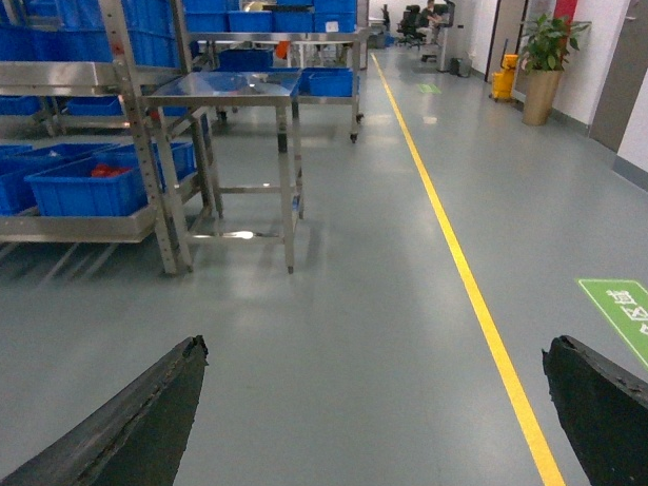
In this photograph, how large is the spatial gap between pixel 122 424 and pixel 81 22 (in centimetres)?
216.4

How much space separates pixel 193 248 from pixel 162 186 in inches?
18.44

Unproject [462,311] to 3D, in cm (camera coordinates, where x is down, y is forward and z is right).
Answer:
(27.5, 167.5, 55.2)

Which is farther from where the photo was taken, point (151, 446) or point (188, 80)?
point (188, 80)

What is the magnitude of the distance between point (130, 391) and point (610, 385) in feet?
0.30

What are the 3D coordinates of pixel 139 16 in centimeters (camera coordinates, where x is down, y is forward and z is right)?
(-94.0, 178.8, -76.4)

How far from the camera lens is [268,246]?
215.2cm

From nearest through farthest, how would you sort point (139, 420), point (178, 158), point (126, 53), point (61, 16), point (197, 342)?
point (139, 420), point (197, 342), point (126, 53), point (61, 16), point (178, 158)

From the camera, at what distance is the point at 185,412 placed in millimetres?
89

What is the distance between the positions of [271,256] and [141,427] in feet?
6.59

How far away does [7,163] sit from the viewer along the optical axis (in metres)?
2.03

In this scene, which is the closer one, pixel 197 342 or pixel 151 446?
pixel 151 446

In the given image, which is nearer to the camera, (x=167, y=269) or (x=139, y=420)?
(x=139, y=420)

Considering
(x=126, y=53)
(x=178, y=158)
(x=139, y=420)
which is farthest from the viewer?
(x=178, y=158)

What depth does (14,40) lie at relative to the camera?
1.73m

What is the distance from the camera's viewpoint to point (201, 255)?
208.9 centimetres

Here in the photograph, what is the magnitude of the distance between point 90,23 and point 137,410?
2.14m

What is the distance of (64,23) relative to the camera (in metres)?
1.75

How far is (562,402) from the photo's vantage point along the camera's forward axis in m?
0.09

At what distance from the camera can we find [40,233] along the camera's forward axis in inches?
65.49

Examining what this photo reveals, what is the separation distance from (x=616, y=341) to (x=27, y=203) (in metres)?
2.37

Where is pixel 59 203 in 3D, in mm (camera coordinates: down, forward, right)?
(-149, 1640, -1011)

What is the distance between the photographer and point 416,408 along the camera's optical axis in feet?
4.16
